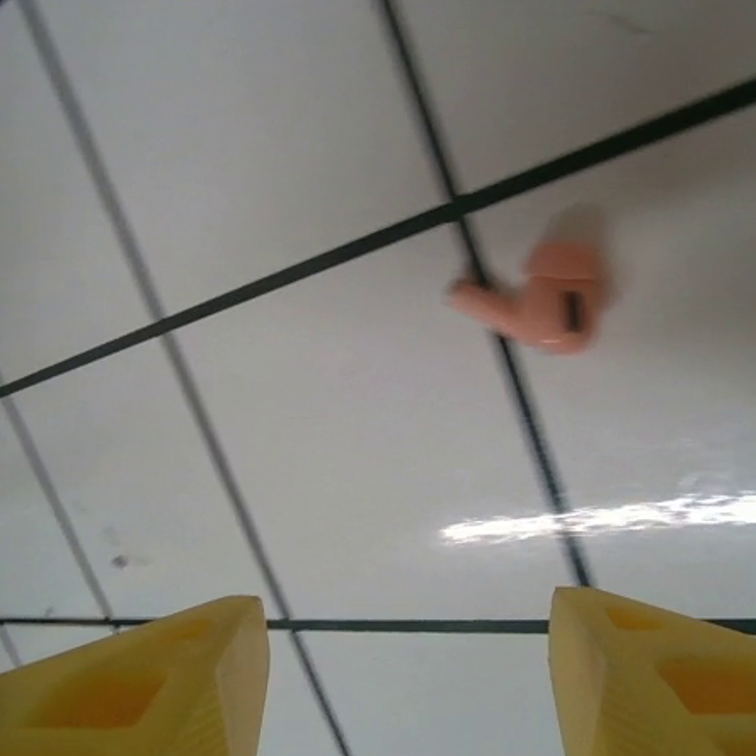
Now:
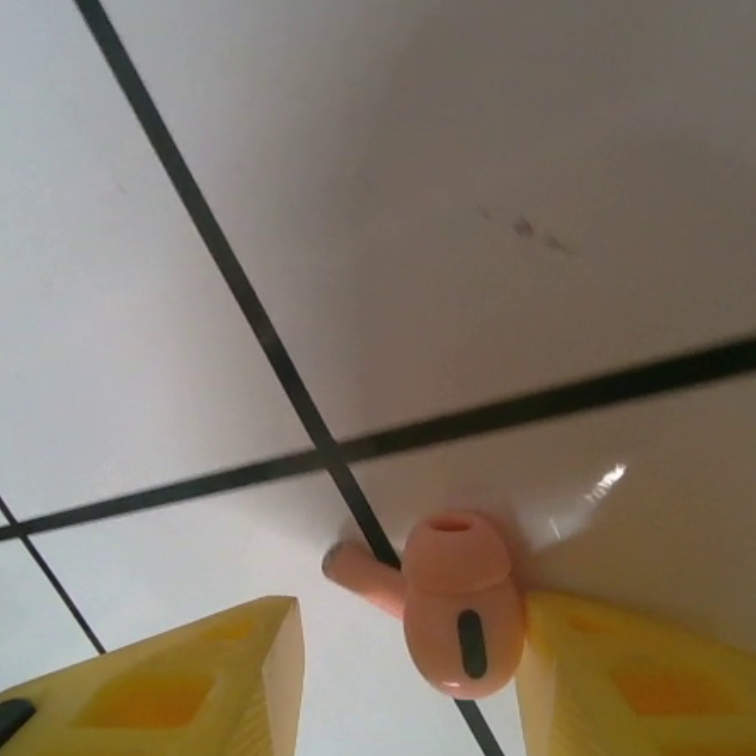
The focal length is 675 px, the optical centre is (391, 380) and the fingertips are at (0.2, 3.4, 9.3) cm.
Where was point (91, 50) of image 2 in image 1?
out of view
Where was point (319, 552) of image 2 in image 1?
[434, 292]
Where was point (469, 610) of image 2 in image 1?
[572, 291]
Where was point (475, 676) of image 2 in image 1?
[571, 330]
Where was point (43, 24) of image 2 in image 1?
out of view
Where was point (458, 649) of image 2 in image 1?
[562, 314]
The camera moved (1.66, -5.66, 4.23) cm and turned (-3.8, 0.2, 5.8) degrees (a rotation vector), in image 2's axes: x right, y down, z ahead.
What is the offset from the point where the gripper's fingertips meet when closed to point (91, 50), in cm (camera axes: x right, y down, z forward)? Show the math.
In image 1: out of view, so can't triangulate
Depth by eye ≈ 8.4 cm
Right of the camera = (x − centre x) × depth ÷ focal length = (91 − 391) × 8.4 ÷ 675 = -3.7 cm
Down from the camera = (y − centre y) × depth ÷ focal length = (50 − 380) × 8.4 ÷ 675 = -4.1 cm
Offset = (right, down, depth) − fingertips = (-3.7, -4.1, 8.4) − (0.2, 3.4, 9.3) = (-3.9, -7.5, -0.9) cm
Between the fingers? no
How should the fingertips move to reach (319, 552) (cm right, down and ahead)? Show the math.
In image 1: (434, 292)
Lens distortion: small
Corrected for the turn = (434, 292) rotated by (3.8, -0.2, -5.8) degrees = (421, 242)
Shift in y = 242 − 552 = -310 px
Pixels from centre = 242 − 380 = -138 px
Depth = (focal length × move down − pixels from centre × move ahead) ÷ shift = (675 × (-5.66) − (-138) × 4.23) ÷ (-310) = (-3820.5 − (-583.74)) ÷ (-310) = -3236.76 ÷ (-310) = 10.4 cm
Right of the camera = (x − centre x) × depth ÷ focal length = (319 − 391) × 10.4 ÷ 675 = -1.1 cm
Down from the camera = (y − centre y) × depth ÷ focal length = (552 − 380) × 10.4 ÷ 675 = 2.7 cm
Offset = (right, down, depth) − fingertips = (-1.1, 2.7, 10.4) − (0.2, 3.4, 9.3) = (-1.3, -0.7, 1.1) cm
Between the fingers? maybe
